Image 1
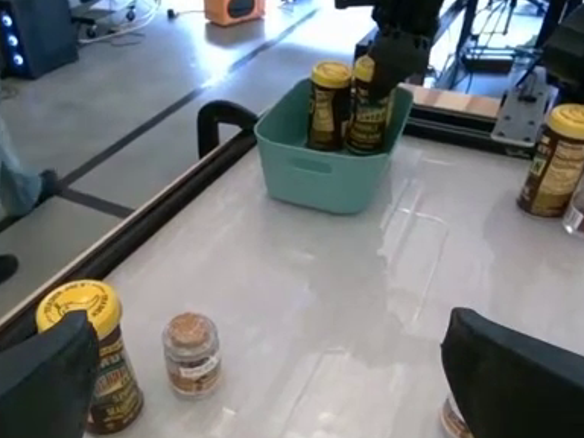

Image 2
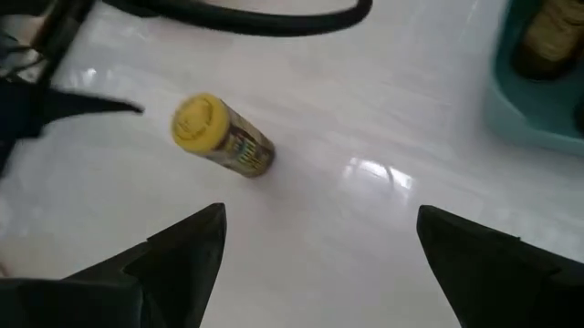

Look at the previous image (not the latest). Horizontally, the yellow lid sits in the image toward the left.
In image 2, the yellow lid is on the left.
